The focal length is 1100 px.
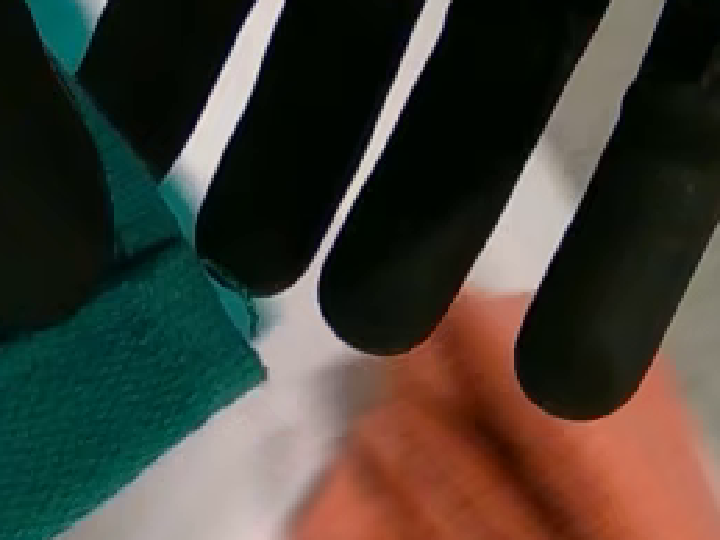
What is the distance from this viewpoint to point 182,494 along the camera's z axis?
0.860 feet

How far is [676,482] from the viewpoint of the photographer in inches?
13.92

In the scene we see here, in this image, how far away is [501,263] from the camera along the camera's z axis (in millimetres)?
504

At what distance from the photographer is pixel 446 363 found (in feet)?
0.95

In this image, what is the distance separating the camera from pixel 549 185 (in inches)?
24.73

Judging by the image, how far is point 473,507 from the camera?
11.19 inches
